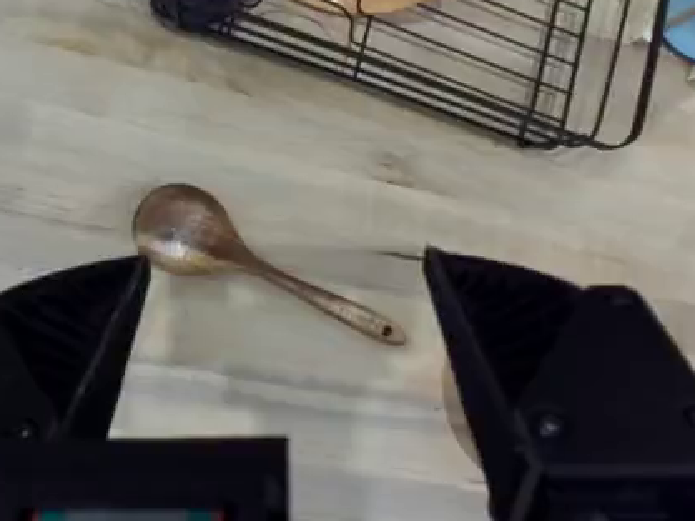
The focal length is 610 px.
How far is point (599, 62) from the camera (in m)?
0.57
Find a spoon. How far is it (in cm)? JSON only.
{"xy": [188, 238], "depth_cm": 46.7}
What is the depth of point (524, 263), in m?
0.54
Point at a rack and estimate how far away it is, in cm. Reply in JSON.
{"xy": [506, 55], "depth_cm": 55.1}
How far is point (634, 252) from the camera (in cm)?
55.5
